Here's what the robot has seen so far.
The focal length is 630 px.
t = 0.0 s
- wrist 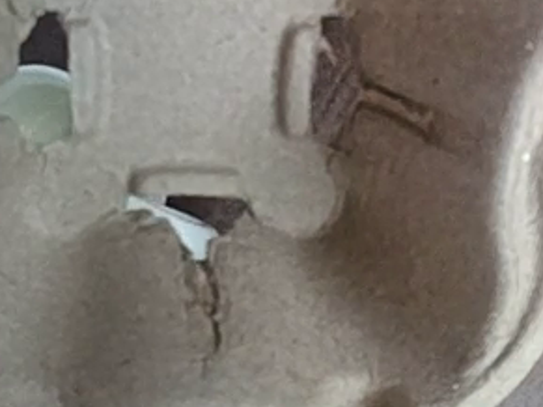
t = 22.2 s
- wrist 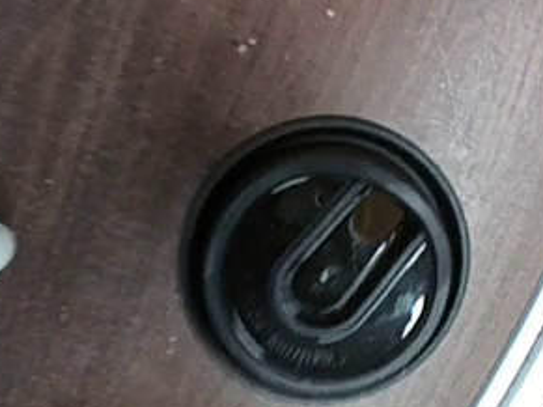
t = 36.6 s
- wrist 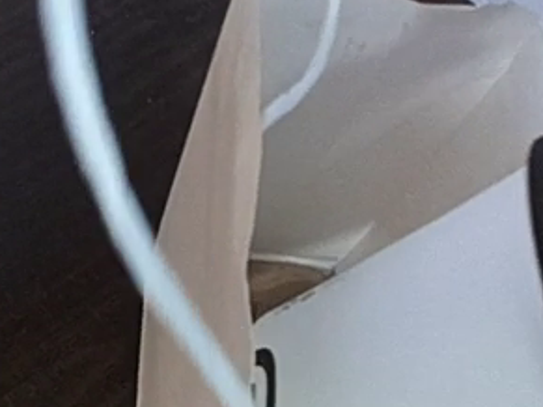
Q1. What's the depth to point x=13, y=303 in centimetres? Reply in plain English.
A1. Around 37.3cm.

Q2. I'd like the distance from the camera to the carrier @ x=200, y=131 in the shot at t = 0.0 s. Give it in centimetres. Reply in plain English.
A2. I'd say 10.2cm.

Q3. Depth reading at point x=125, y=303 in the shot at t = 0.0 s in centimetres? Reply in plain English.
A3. 9.3cm.

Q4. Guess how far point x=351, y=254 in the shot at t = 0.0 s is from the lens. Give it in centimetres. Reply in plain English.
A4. 10.3cm, roughly.

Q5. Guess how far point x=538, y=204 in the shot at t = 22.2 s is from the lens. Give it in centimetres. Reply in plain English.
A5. Roughly 29.7cm from the viewpoint.

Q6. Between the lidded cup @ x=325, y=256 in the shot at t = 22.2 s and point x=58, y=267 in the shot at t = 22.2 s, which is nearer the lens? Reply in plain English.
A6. The lidded cup @ x=325, y=256 in the shot at t = 22.2 s is the nearer one.

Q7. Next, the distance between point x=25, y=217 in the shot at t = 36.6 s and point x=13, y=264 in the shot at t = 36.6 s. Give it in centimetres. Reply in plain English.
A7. 3.5cm

